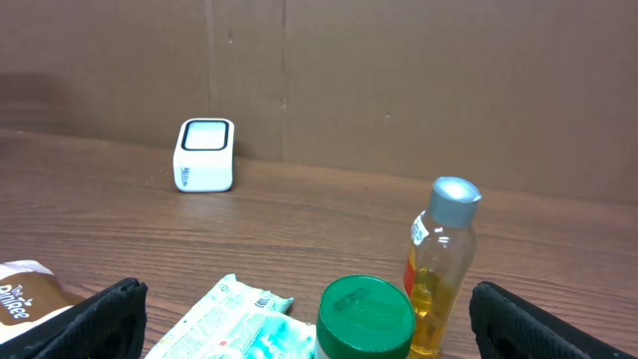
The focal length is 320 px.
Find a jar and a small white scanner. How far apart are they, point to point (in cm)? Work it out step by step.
Jar: pixel (366, 314), depth ≈ 20.9 cm
Small white scanner: pixel (202, 158), depth ≈ 50.0 cm
Difference across the image ≈ 24.0 cm
Depth difference = 50.0 - 20.9 = 29.1 cm
Total distance = √(difference across the image² + depth difference²) = √(24.0² + 29.1²) = 37.7 cm
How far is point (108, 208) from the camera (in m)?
0.461
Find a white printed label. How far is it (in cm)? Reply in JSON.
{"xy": [420, 232], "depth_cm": 22.9}
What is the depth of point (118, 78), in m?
0.649
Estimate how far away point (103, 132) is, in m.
0.708
